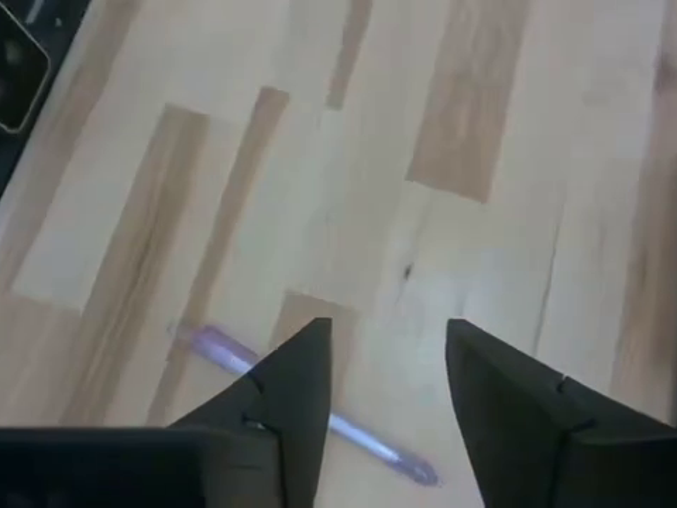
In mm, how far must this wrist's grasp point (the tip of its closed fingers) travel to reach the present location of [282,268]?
126

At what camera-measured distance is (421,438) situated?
220 millimetres

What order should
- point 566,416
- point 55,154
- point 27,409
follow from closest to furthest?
point 566,416
point 27,409
point 55,154

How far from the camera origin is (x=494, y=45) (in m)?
0.266

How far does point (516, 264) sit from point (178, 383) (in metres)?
0.180

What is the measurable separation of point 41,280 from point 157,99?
0.104 meters

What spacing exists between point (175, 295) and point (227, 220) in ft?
0.144

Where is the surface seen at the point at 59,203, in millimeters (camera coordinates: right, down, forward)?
(-134, -24, 222)

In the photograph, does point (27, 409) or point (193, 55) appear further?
point (193, 55)

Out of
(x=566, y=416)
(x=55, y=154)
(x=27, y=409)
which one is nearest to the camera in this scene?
(x=566, y=416)

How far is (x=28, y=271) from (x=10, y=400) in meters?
0.058

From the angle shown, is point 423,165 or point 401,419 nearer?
point 401,419

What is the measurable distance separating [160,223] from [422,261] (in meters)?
0.132

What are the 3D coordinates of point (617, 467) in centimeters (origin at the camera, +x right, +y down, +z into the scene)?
(3.0, 2.3, 4.9)

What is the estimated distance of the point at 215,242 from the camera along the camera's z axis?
0.744ft

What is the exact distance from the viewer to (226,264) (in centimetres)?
22.5

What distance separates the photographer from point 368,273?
23.3 cm

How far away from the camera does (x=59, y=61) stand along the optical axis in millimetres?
233

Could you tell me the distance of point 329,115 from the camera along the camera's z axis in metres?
0.246

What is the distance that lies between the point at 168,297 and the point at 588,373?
0.217 metres

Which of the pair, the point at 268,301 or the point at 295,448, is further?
the point at 268,301

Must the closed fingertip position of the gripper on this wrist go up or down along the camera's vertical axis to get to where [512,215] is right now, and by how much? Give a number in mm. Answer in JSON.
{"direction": "up", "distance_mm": 40}

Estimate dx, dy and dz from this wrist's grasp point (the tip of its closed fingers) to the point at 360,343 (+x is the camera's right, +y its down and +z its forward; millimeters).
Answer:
(-2, 25, 117)

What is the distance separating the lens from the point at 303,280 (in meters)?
0.228

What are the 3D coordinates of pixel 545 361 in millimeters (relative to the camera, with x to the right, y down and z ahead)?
(107, 56, 235)

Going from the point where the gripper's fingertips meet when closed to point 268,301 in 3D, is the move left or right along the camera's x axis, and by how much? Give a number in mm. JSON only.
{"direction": "left", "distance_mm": 47}

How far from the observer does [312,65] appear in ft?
0.820
